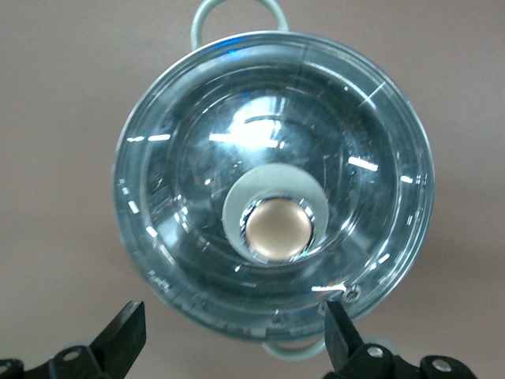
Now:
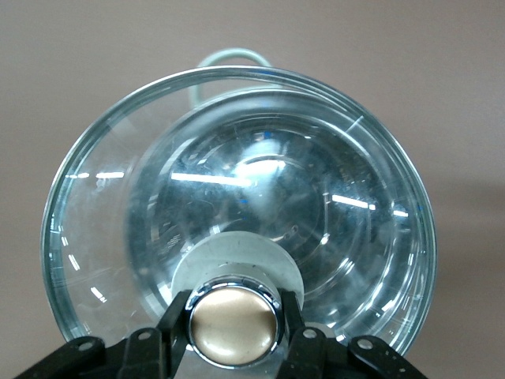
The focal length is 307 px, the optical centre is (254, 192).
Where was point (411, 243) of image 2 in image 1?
[421, 200]
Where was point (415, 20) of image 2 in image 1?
out of view
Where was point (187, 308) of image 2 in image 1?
moved
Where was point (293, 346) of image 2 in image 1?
on the gripper
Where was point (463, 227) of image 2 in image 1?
[459, 197]
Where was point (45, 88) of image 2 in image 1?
[23, 31]
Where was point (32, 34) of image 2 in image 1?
out of view
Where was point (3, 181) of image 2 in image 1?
out of view
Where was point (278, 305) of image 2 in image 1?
moved
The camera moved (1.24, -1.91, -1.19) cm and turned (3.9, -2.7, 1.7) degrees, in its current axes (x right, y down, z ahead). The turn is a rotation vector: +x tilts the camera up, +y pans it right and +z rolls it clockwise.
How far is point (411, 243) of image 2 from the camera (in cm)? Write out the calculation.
Match in image 1: (421, 200)
Lens distortion: small
Corrected for the turn = (421, 200) rotated by (-3.9, 2.7, -1.7) degrees = (441, 216)
Shift in x = 441 - 411 = 30 px
Pixels from centre = 441 - 254 = 187 px
Depth = (focal length × move right - pixels from centre × move ahead) / shift = (307 × 1.24 - 187 × (-1.19)) / 30 = (380.68 - (-222.53)) / 30 = 603.21 / 30 = 20.1 cm
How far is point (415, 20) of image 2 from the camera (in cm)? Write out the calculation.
Match in image 1: out of view, so can't triangulate
Depth ≈ 33.3 cm
